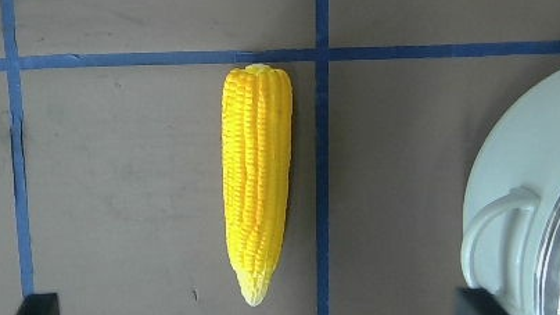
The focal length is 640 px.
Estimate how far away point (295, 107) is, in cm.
49.5
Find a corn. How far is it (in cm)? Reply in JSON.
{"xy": [257, 97], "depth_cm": 45.0}
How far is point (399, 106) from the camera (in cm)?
48.9
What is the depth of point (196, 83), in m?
0.496
